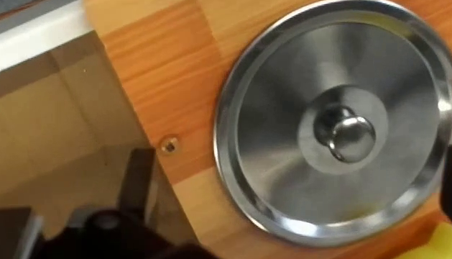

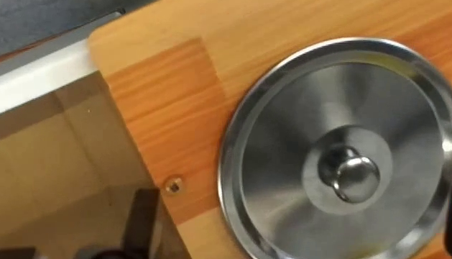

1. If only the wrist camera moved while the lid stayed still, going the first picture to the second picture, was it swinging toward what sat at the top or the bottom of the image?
the top
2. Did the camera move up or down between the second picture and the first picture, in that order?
down
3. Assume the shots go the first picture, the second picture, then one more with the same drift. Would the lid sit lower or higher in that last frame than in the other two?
lower
